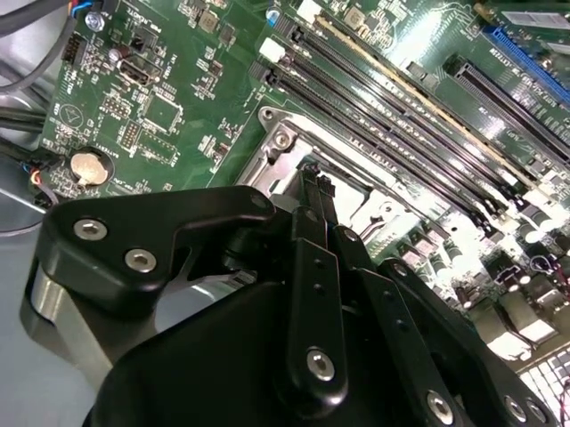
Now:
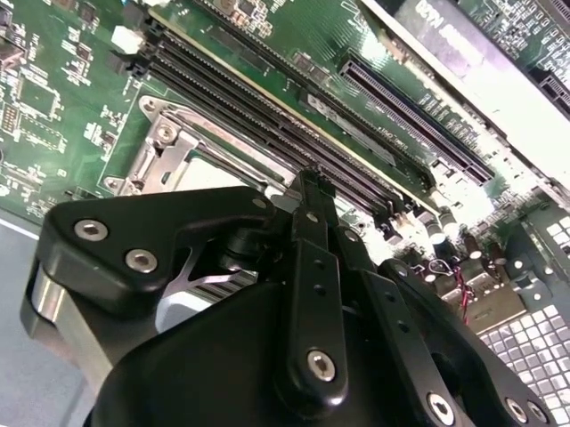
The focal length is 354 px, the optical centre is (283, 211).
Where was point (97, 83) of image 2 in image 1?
[221, 96]
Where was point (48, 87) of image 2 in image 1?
[174, 103]
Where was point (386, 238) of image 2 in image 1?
[488, 236]
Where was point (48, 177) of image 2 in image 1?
hidden
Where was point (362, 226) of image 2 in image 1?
[454, 229]
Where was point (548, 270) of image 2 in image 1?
out of view
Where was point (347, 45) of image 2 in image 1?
[457, 53]
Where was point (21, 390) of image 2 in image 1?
hidden
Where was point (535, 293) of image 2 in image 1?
out of view
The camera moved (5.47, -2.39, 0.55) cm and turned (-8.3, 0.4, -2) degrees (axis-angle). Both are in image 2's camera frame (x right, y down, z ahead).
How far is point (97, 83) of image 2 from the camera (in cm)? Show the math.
In image 1: (221, 96)
Lens distortion: small
Corrected for the turn = (221, 96) rotated by (8.3, -0.4, 2) degrees = (220, 34)
Parallax in x = 220 - 97 = 123 px
Pixels from centre = 220 - 283 = -63 px
Depth = (focal length · move right - pixels from centre · move ahead) / parallax = (354 · 5.47 - (-63) · 0.55) / 123 = (1936.38 - (-34.65)) / 123 = 1971.03 / 123 = 16.0 cm
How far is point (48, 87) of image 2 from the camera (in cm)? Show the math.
In image 1: (174, 103)
Lens distortion: small
Corrected for the turn = (174, 103) rotated by (8.3, -0.4, 2) degrees = (170, 39)
Parallax in x = 170 - 48 = 122 px
Pixels from centre = 170 - 283 = -113 px
Depth = (focal length · move right - pixels from centre · move ahead) / parallax = (354 · 5.47 - (-113) · 0.55) / 122 = (1936.38 - (-62.15)) / 122 = 1998.53 / 122 = 16.4 cm
